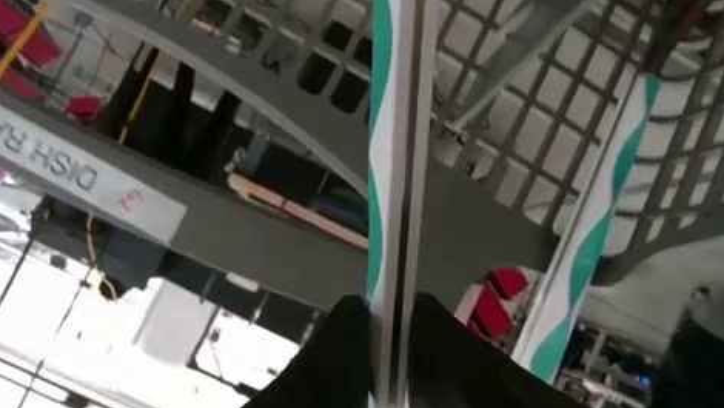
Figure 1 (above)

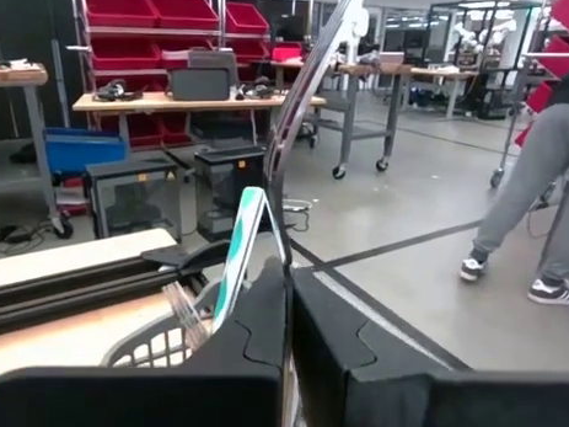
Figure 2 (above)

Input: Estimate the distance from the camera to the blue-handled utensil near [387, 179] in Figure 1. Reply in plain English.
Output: About 0.084 meters.
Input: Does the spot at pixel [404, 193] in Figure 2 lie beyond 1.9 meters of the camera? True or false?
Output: True.
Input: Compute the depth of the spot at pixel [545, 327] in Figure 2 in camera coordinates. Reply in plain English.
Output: Depth: 1.862 meters.
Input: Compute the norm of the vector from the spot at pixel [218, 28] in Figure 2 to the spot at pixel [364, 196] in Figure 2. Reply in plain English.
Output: roughly 1.911 meters
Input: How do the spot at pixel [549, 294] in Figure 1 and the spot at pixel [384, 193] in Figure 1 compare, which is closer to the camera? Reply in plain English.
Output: It's the spot at pixel [384, 193] in Figure 1.
